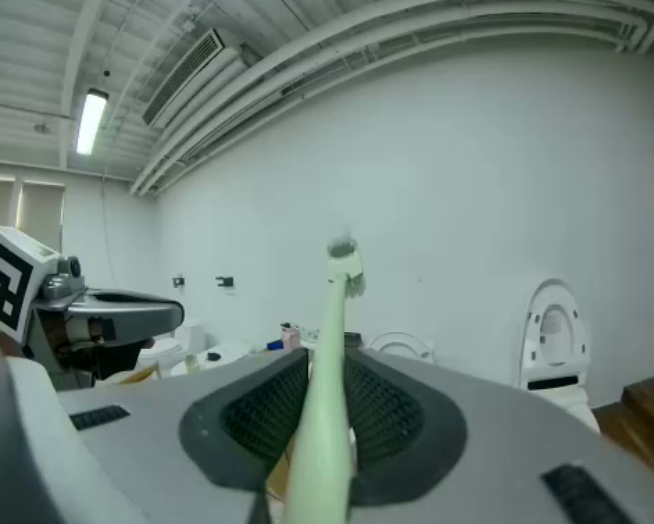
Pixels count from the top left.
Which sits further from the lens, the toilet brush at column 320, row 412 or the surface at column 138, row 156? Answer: surface at column 138, row 156
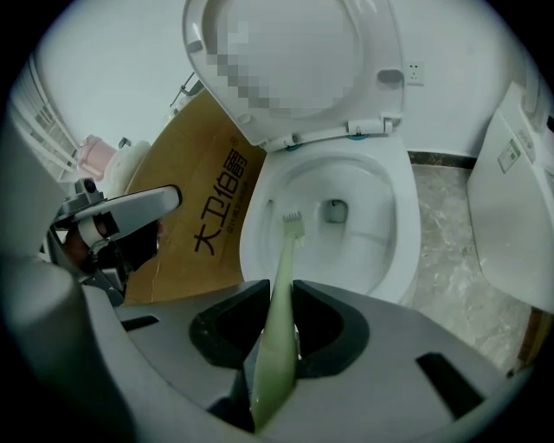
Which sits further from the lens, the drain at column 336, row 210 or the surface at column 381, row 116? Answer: drain at column 336, row 210
